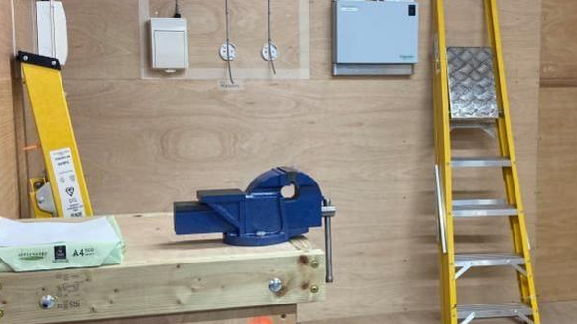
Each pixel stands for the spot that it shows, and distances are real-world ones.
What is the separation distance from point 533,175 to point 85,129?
252cm

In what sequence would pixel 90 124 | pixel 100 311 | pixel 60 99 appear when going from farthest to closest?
1. pixel 90 124
2. pixel 60 99
3. pixel 100 311

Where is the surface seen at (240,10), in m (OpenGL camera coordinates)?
(-0.24, 0.78, -4.07)

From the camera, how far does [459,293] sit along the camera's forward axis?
4448 mm

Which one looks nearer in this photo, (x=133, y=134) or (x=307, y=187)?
(x=307, y=187)

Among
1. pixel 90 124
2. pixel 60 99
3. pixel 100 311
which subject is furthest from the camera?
pixel 90 124

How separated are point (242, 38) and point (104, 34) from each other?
69 cm

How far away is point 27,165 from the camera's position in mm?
2799

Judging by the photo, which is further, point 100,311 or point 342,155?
point 342,155

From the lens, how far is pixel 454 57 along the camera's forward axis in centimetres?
422

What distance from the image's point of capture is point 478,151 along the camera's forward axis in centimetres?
446

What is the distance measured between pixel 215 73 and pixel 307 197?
221cm

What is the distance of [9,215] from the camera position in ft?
7.37

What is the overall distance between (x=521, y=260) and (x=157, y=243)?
2.61 metres

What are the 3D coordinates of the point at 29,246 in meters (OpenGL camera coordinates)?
(-0.57, -0.19, -1.75)

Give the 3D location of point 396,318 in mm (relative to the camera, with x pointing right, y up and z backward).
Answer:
(605, -874, -4325)

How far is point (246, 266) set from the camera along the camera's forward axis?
1823 mm

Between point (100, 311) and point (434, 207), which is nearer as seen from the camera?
point (100, 311)

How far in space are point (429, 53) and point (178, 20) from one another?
1.39m

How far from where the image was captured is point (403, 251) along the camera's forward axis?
4.39 m

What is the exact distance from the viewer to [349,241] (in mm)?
4303

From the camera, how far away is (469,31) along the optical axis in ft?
14.4

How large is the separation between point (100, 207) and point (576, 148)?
2.78 m
